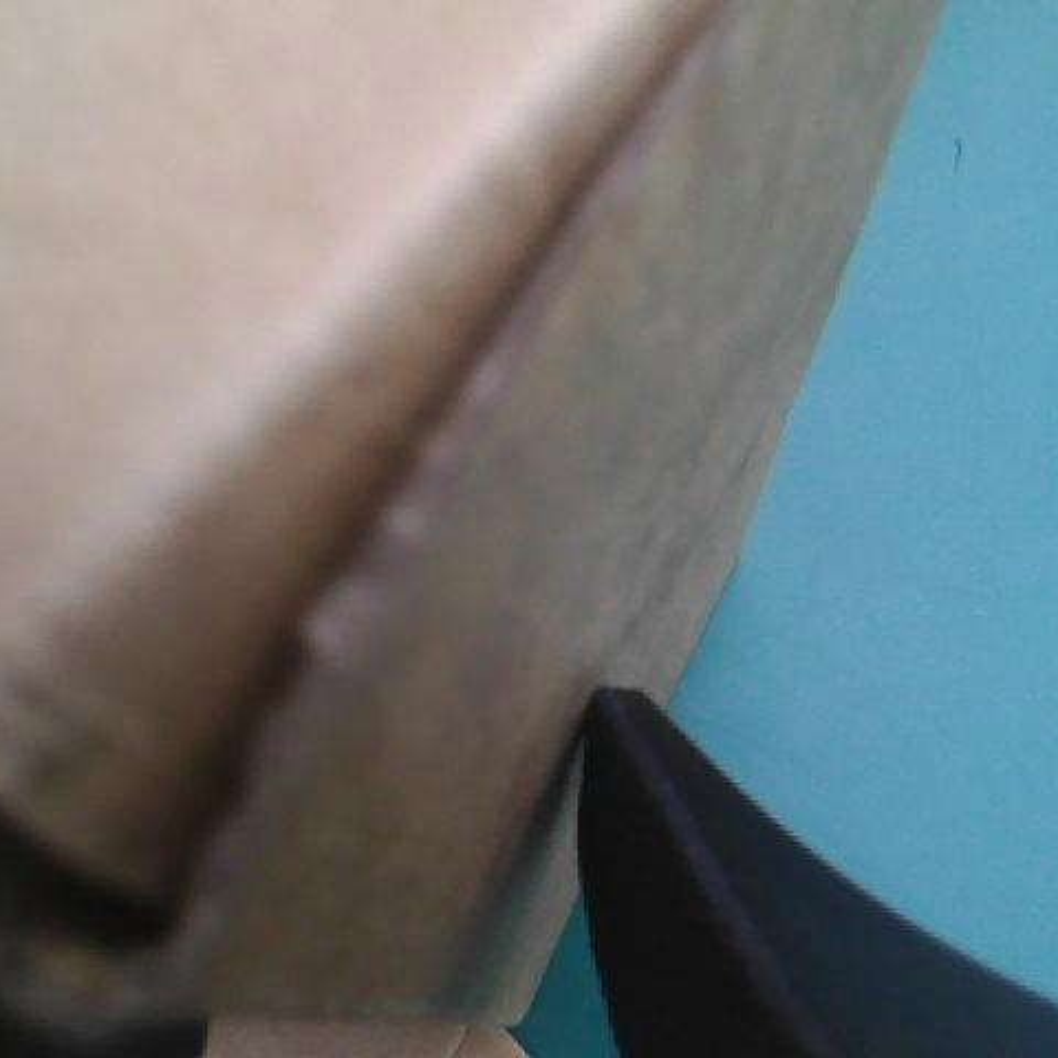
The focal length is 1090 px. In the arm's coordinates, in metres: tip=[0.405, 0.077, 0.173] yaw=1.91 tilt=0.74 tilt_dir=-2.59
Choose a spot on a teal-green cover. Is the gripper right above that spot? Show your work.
Teal-green cover: pixel (957, 441)
Spot straight below the gripper: (496, 817)
Gap right in the image ≈ 0.096 m
Gap up in the image ≈ 0.076 m
Image right, in the arm's axes = (cos(yaw), sin(yaw)) = (cos(1.91), sin(1.91)) = (-0.333, 0.943)
Image up, in the arm's axes = (-sin(yaw), cos(yaw)) = (-0.943, -0.333)
Move = gap right × image right + gap up × image up = 0.096 × (-0.333, 0.943) + 0.076 × (-0.943, -0.333) = (-0.104, 0.065) m
New position = tip + move = (0.405, 0.077) + (-0.104, 0.065) = (0.301, 0.142) m
Length of the move = √((-0.104)² + 0.065²) = 0.123 m
Lined up (within 0.02 m)? 0.123 ≥ 0.02, so no
